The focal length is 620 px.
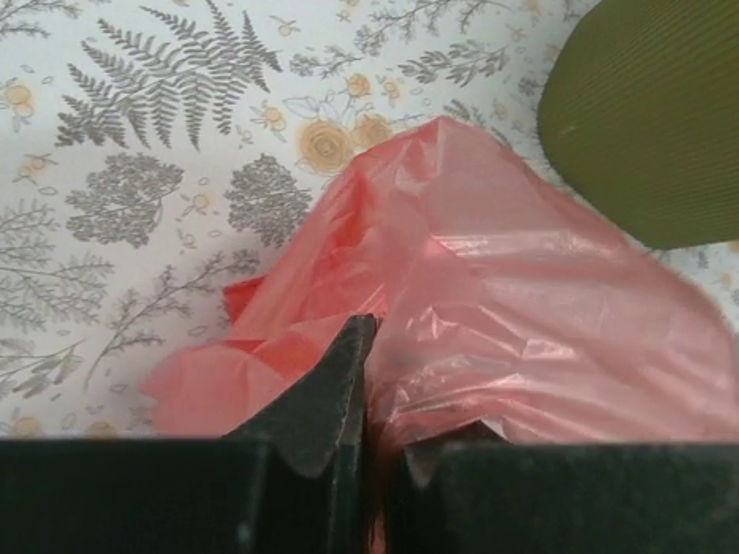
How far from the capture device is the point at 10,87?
36.7 cm

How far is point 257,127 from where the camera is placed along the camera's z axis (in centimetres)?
42.4

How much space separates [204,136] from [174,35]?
0.236 ft

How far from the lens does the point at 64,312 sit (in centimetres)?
36.2

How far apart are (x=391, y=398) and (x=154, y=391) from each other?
30.5cm

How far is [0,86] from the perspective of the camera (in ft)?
1.199

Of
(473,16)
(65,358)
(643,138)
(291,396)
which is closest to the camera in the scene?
(291,396)

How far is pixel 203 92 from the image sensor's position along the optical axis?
413 mm

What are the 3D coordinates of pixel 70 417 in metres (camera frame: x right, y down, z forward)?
(-0.170, 0.079, 0.355)

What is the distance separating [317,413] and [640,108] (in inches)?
16.08

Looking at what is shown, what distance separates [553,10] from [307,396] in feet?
1.812

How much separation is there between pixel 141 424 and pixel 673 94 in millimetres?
391

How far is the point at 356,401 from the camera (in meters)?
0.094

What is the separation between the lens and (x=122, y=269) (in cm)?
37.7

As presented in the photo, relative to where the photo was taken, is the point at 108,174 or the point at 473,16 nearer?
the point at 108,174

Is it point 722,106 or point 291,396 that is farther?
point 722,106

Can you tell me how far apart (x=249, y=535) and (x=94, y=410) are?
14.41 inches

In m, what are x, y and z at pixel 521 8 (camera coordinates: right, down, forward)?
(0.134, -0.236, 0.536)

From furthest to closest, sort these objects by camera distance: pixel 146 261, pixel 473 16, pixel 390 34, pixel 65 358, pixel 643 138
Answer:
pixel 473 16
pixel 390 34
pixel 643 138
pixel 146 261
pixel 65 358

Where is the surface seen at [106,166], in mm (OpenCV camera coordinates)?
(-162, -68, 382)

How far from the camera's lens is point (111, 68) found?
392mm

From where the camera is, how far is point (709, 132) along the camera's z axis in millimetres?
392

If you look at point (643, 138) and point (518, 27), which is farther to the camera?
point (518, 27)
